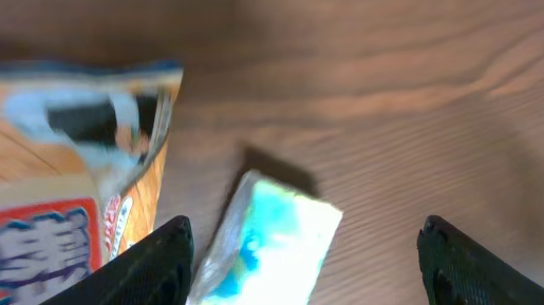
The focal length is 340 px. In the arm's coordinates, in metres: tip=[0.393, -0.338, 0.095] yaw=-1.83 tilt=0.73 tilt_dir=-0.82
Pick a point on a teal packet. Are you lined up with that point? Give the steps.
Teal packet: at (262, 263)
Spot straight below the gripper: (228, 204)
Offset right in the picture ≈ 0.013 m
Offset up in the picture ≈ -0.025 m
Picture right, in the arm's axes = (cos(yaw), sin(yaw)) = (cos(-1.83), sin(-1.83)) = (-0.256, -0.967)
Picture up, in the arm's axes = (-sin(yaw), cos(yaw)) = (0.967, -0.256)
Move = offset right × picture right + offset up × picture up = 0.013 × (-0.256, -0.967) + (-0.025) × (0.967, -0.256) = (-0.028, -0.006) m
Goal = tip + move = (0.393, -0.338) + (-0.028, -0.006) = (0.365, -0.344) m
Length of the move = √((-0.028)² + (-0.006)²) = 0.029 m
Lined up (within 0.02 m)? 0.029 ≥ 0.02, so no
